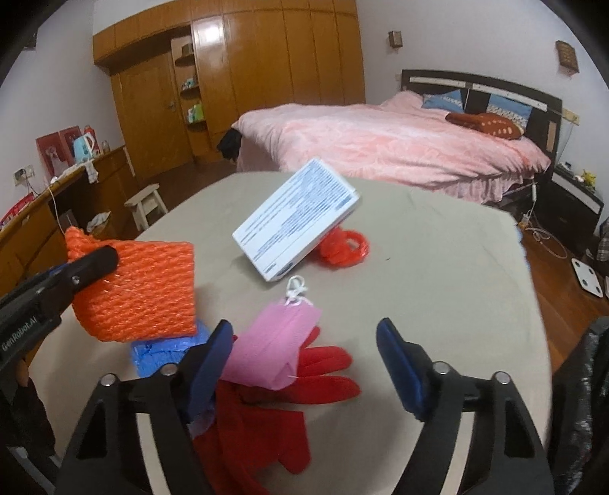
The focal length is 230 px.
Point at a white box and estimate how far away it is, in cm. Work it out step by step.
Pixel: (316, 198)
Edges: (251, 261), (340, 175)
Apparent size = sqrt((340 - 251)^2 + (261 - 175)^2) = 124 px
Physical size ≈ 10.2 cm
Distance from the camera = focal length * physical size / apparent size = 230 * 10.2 / 124 = 18.9 cm
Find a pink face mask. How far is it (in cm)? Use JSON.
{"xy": [263, 358], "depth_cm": 12.0}
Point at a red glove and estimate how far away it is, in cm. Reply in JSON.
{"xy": [246, 439], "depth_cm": 9.8}
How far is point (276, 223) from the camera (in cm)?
19.1
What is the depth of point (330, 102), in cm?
278.7
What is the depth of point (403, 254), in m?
0.226
